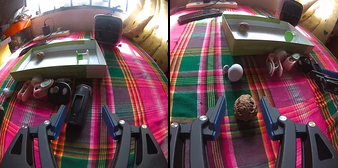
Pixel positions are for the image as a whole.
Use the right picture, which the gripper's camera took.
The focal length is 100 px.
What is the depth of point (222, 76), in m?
0.152
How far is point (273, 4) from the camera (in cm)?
56.0
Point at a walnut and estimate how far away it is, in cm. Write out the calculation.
Position in the image: (245, 108)
Opposite edges: (233, 110), (257, 105)
Apparent size = sqrt((257 - 233)**2 + (110 - 105)**2) = 25 px
Actual size ~ 2.6 cm
Depth = focal length * actual size / apparent size = 100 * 2.6 / 25 = 10.4 cm
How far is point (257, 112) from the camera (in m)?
0.106
